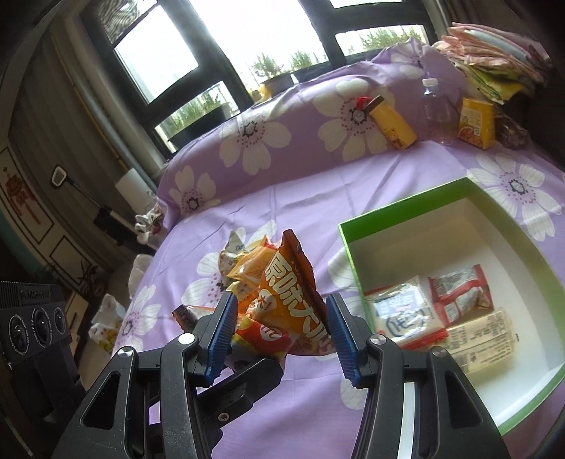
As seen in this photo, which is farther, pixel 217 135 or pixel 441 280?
pixel 217 135

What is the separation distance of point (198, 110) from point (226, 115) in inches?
8.09

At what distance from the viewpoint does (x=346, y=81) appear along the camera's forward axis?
471 mm

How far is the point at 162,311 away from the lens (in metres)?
0.412

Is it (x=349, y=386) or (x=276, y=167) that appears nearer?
(x=349, y=386)

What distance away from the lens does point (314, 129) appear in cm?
52.2

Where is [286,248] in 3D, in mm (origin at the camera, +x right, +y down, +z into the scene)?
(3, 4, 119)

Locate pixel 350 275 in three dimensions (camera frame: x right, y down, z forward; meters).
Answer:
(0.096, 0.047, 0.289)

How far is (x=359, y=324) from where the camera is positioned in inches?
3.43

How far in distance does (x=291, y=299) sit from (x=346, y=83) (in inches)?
24.29

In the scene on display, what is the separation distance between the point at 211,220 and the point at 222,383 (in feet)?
1.784

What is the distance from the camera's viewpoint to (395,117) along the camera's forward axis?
41.2 centimetres

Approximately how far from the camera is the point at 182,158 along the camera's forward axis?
68.0cm

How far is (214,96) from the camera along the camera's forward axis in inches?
42.74

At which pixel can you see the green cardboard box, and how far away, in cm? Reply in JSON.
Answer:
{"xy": [406, 208], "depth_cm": 24.3}

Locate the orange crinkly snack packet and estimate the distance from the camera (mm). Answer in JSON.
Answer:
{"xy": [290, 293], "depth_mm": 110}

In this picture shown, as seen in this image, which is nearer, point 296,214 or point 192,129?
point 296,214

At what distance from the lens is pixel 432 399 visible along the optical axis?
0.142ft

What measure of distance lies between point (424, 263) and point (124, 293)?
6.517 feet
